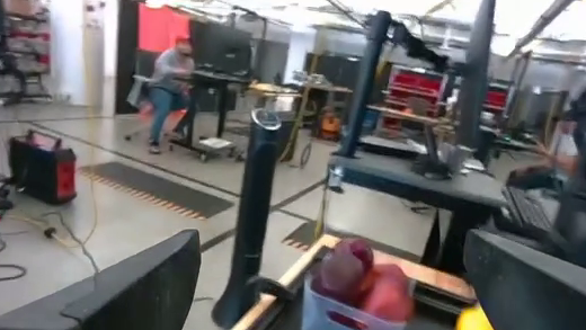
Of point (65, 204) and point (354, 36), the more remote from the camera is point (354, 36).
Comparing point (335, 163) with point (154, 217), the nearer to the camera is point (335, 163).
Of the pair point (522, 213) and point (352, 46), the one farther out is point (352, 46).
The distance from the camera to point (369, 153) is 1.10m.
The straight-line distance between point (369, 153) and point (154, 217) is 2.01m.
